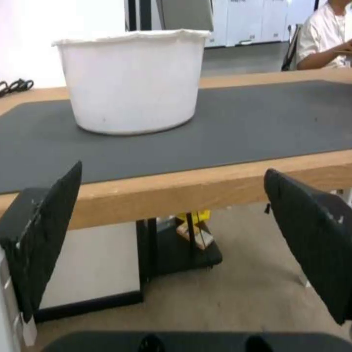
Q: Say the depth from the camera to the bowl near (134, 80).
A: approx. 29.2 centimetres
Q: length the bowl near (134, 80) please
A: approx. 19.2 centimetres
